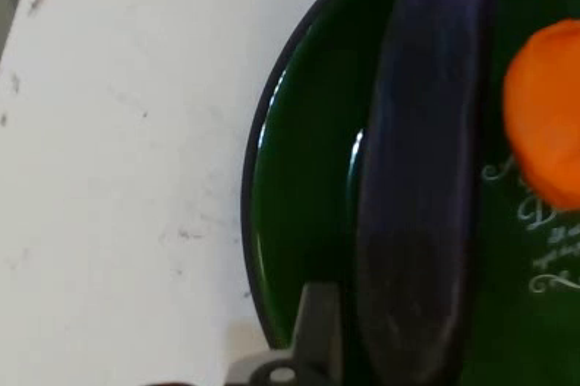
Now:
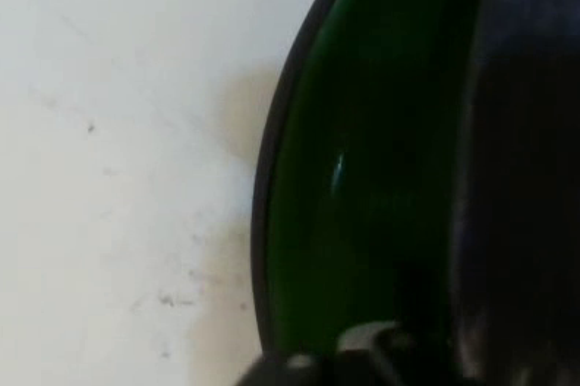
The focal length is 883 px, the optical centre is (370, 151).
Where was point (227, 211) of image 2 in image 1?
[231, 175]
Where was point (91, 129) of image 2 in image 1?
[145, 115]
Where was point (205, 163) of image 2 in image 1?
[219, 141]
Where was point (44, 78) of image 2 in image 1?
[117, 81]
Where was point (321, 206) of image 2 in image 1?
[291, 165]
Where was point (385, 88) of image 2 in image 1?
[340, 91]
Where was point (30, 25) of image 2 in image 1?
[112, 46]
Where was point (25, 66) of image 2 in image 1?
[106, 73]
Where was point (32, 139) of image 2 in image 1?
[105, 121]
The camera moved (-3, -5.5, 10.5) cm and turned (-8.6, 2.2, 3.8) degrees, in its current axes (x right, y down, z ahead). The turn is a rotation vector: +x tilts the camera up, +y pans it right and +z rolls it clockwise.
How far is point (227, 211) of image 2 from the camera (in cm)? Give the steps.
Same point in image 1: (231, 175)
Lens distortion: small
With the camera's turn undone = (231, 175) rotated by (8.6, -2.2, -3.8) degrees = (192, 52)
Shift in y = 52 - 211 = -159 px
Pixels from centre = 52 - 151 = -99 px
Depth = (focal length · move down - pixels from centre · move ahead) / shift = (883 · (-5.5) - (-99) · 10.5) / (-159) = (-4856.5 - (-1039.5)) / (-159) = -3817 / (-159) = 24.0 cm
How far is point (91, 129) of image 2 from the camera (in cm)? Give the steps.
Same point in image 1: (145, 115)
Lens distortion: small
With the camera's turn undone = (145, 115) rotated by (8.6, -2.2, -3.8) degrees = (98, -4)
Shift in y = -4 - 129 = -133 px
Pixels from centre = -4 - 151 = -155 px
Depth = (focal length · move down - pixels from centre · move ahead) / shift = (883 · (-5.5) - (-155) · 10.5) / (-133) = (-4856.5 - (-1627.5)) / (-133) = -3229 / (-133) = 24.3 cm
